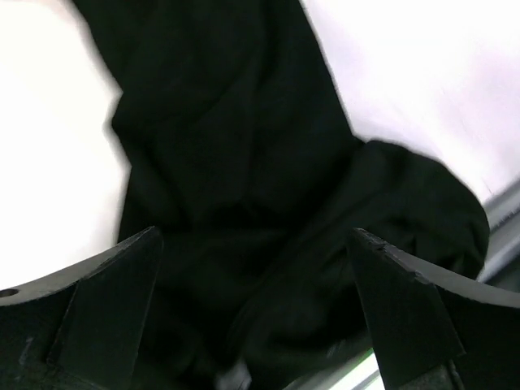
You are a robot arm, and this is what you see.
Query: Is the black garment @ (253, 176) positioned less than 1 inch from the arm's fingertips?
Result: no
